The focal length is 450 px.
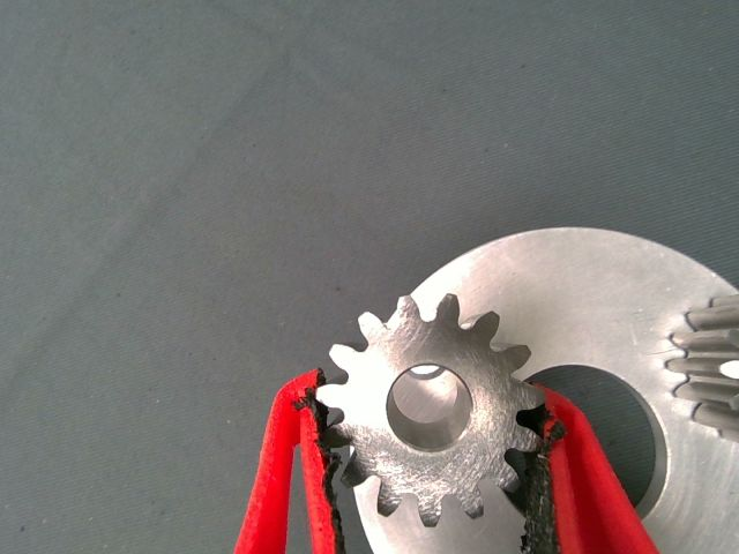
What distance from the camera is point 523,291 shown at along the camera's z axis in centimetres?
13.6

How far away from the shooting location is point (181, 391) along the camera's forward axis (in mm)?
153

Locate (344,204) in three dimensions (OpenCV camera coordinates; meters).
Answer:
(-0.011, -0.027, 0.157)

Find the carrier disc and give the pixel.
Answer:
(601, 313)

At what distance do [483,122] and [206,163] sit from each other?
4.00 inches

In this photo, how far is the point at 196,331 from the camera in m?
0.156

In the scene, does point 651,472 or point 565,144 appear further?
point 565,144

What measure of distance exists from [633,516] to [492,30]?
0.520 ft

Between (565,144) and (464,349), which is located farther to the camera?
(565,144)

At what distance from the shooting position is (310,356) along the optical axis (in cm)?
15.0

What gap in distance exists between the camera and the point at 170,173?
16.7 centimetres

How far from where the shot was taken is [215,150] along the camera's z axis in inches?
6.54

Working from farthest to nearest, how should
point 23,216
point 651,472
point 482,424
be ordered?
point 23,216 → point 651,472 → point 482,424

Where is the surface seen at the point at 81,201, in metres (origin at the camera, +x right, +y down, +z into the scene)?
(-0.113, -0.031, 0.170)

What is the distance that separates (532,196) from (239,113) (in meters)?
0.111

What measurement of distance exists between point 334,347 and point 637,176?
124 millimetres

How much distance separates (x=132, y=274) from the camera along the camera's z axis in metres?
0.162

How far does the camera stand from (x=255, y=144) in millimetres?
165
